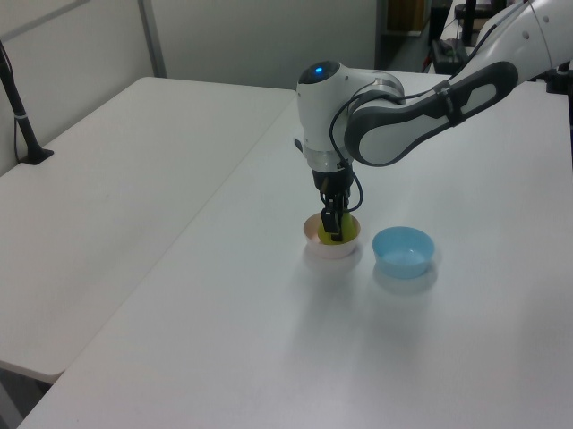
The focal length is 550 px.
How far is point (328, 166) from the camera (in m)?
0.946
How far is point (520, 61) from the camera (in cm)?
76.8
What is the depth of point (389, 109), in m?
0.805
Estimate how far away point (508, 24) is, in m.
0.773
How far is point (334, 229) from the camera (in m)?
1.018
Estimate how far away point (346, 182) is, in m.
0.986
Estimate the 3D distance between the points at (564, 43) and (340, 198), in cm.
44.1
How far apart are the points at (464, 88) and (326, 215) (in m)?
0.339
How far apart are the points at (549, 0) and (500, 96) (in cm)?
14.2
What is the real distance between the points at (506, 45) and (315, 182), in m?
0.392
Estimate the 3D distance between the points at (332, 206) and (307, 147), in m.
0.127
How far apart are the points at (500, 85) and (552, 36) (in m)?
0.094
